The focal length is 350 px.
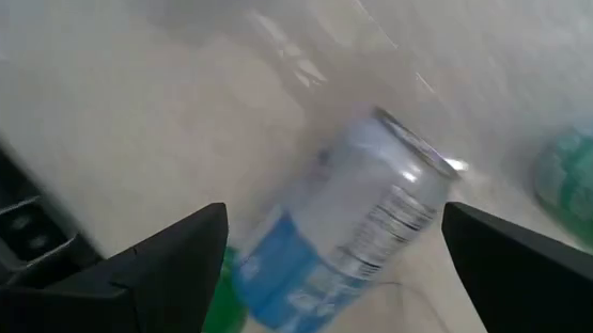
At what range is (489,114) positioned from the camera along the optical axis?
18.6 cm

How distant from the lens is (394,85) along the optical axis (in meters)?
0.193

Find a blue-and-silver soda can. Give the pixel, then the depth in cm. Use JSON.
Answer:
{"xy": [344, 231], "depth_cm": 13.3}

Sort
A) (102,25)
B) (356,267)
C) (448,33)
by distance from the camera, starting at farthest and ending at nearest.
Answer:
(102,25) > (448,33) > (356,267)

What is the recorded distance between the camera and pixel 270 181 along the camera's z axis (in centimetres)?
22.5

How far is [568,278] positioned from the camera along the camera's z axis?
0.198 ft

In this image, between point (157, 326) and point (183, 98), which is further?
point (183, 98)

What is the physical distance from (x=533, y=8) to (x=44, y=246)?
0.339 meters

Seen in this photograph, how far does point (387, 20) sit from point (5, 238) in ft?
0.921

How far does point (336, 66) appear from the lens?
197 mm

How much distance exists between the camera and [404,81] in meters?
0.191

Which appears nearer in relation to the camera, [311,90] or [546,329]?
[546,329]

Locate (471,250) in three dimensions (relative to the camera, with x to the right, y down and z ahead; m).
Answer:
(0.046, 0.022, 0.090)

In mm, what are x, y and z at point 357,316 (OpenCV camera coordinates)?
(42, 103, 237)

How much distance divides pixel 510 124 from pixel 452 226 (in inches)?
4.65

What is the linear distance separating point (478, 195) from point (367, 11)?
123 mm

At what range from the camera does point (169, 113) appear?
229mm

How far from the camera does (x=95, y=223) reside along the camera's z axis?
0.877ft
